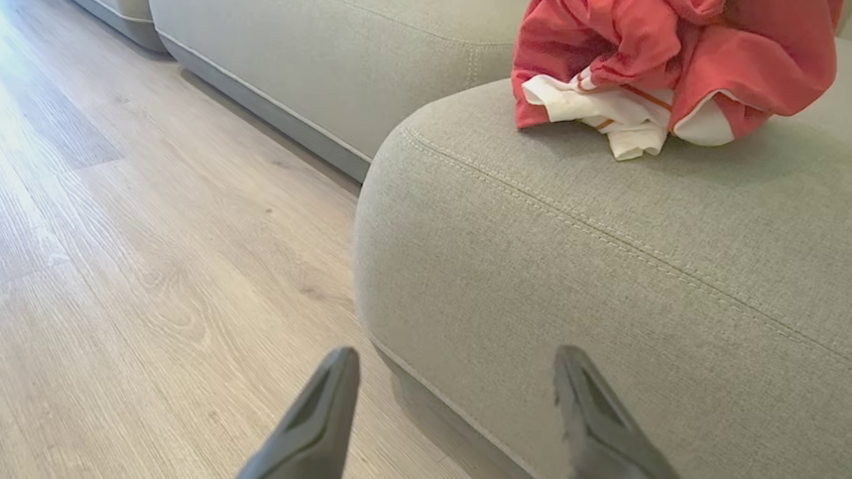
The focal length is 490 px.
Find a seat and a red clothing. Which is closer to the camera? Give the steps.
Seat: at (736, 308), depth ≈ 28.2 cm
Red clothing: at (685, 44), depth ≈ 32.1 cm
Depths: 28.2 < 32.1
Closer: seat
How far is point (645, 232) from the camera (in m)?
0.312
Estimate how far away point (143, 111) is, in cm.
114.5
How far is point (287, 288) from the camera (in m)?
0.742
